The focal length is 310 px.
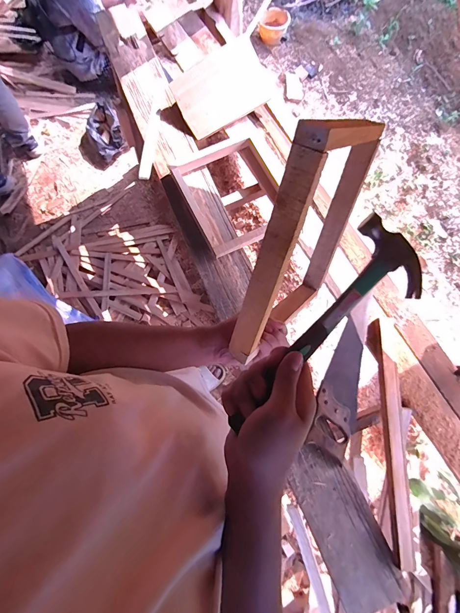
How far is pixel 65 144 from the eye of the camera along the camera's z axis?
1727 millimetres

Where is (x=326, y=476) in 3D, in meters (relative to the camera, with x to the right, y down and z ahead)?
(0.240, 0.424, 0.776)

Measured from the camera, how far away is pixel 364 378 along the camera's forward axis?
1.300m

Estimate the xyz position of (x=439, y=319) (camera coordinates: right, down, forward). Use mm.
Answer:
(1421, 88, 2115)

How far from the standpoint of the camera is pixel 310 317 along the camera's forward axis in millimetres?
1346

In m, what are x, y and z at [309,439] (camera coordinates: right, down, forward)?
(0.197, 0.332, 0.776)

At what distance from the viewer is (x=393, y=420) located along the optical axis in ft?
2.616

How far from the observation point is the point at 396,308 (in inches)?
34.79

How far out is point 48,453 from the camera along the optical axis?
201mm

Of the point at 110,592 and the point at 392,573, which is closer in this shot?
the point at 110,592

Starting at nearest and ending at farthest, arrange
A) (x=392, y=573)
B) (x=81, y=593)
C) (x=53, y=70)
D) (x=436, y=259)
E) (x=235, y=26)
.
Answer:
(x=81, y=593) → (x=392, y=573) → (x=235, y=26) → (x=53, y=70) → (x=436, y=259)

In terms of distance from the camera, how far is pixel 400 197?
222.1 centimetres

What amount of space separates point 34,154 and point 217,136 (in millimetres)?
1233

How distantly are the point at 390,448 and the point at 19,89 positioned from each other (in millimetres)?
2469

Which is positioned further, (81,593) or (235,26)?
(235,26)

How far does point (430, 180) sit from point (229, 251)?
2041 mm

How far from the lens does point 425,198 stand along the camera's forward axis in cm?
219.6

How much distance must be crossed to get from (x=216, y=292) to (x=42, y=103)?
180.6 centimetres

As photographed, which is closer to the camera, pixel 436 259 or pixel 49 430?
pixel 49 430

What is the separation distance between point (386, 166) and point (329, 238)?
207.5 centimetres

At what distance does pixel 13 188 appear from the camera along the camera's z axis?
1630mm

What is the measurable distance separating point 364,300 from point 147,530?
0.821 meters

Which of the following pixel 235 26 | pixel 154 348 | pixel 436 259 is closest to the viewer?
pixel 154 348
